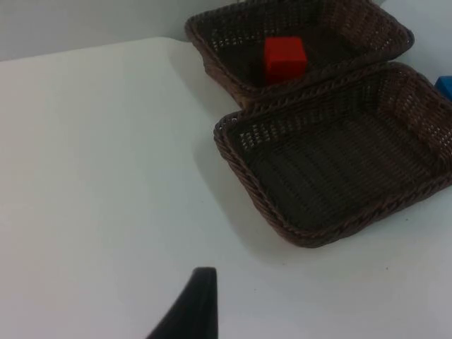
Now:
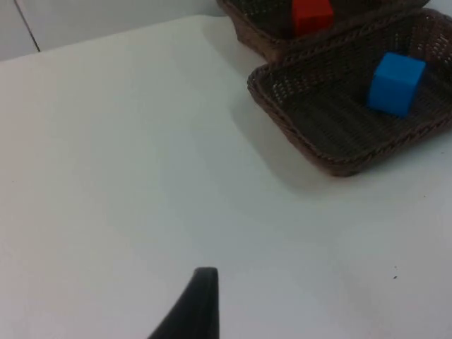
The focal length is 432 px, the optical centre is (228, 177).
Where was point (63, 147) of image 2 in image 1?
[4, 186]
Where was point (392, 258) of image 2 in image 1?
out of view
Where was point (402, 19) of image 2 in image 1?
[375, 72]
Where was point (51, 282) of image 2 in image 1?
out of view
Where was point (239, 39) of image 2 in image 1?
[207, 72]
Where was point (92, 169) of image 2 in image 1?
[36, 216]
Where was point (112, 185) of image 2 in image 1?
[58, 236]
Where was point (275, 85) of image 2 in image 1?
[242, 134]
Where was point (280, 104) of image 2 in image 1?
[246, 153]
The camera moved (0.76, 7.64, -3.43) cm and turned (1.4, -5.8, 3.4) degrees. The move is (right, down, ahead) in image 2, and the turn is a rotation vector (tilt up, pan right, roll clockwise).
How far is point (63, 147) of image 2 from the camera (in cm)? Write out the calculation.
In image 1: (4, 186)
Lens distortion: small
Without the rotation = (4, 186) rotated by (-1.4, 5.8, -3.4) degrees = (58, 207)
Disparity in y = 207 − 147 = 60 px
Pixels from centre = 207 − 177 = 30 px
Depth = (focal length × move down − pixels from centre × move ahead) / disparity = (432 × 7.64 − 30 × (-3.43)) / 60 = (3300.48 − (-102.9)) / 60 = 3403.38 / 60 = 56.7 cm
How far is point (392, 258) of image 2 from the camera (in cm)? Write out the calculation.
In image 1: out of view, so can't triangulate
Depth by eye ≈ 43.3 cm
